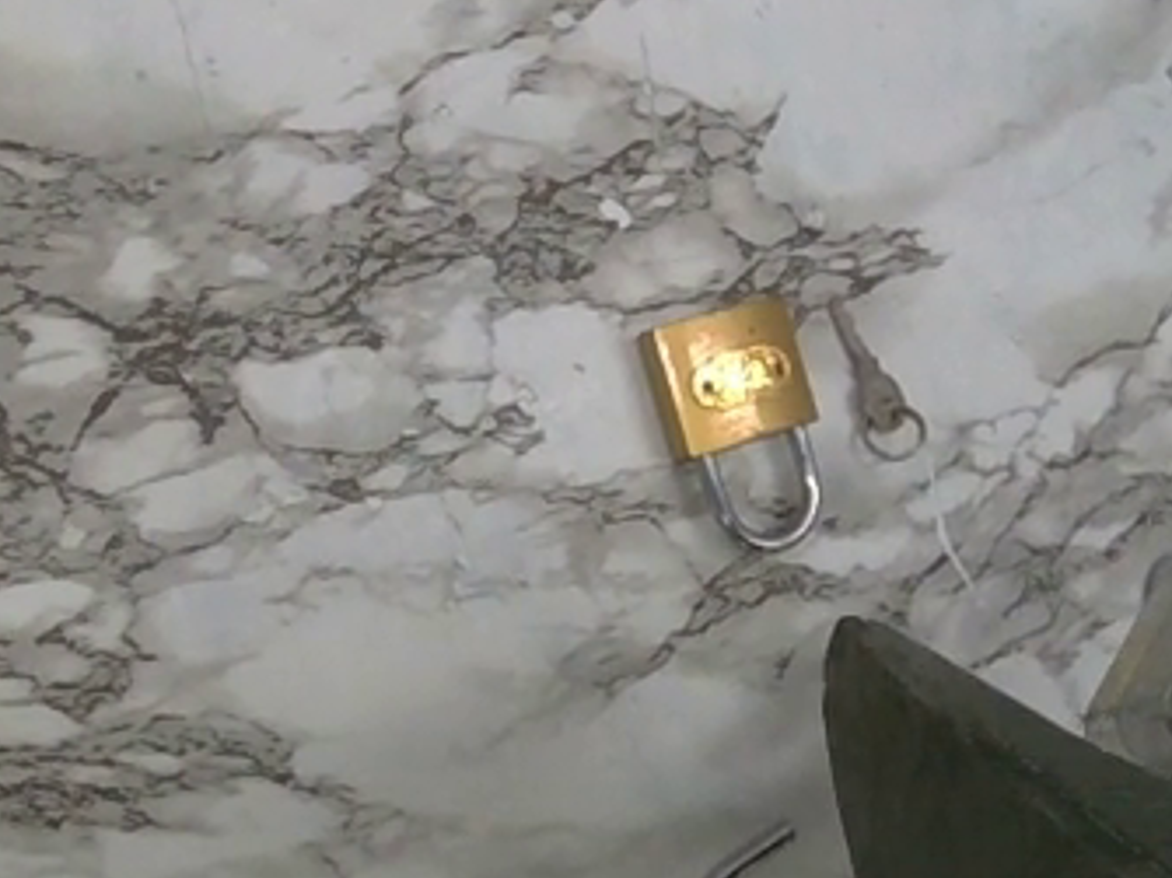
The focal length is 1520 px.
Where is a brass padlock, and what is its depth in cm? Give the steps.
Location: (722, 358)
Edges: (711, 315), (781, 546)
Size in the image = sqrt((781 - 711)^2 + (546 - 315)^2) = 241 px
Real size ≈ 5.7 cm
Distance from the camera = focal length * real size / size in the image = 1520 * 5.7 / 241 = 36.0 cm
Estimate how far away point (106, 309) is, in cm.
31.1
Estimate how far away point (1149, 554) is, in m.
0.396
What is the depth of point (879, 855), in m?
0.132
